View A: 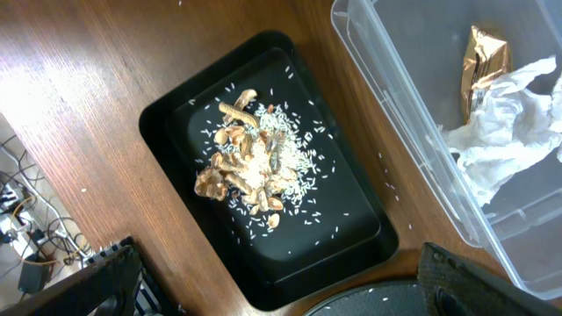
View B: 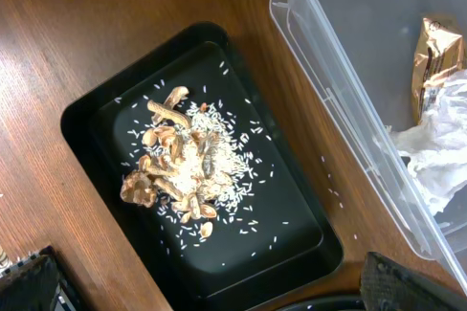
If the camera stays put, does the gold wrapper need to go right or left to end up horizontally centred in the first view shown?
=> left
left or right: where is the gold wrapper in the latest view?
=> right
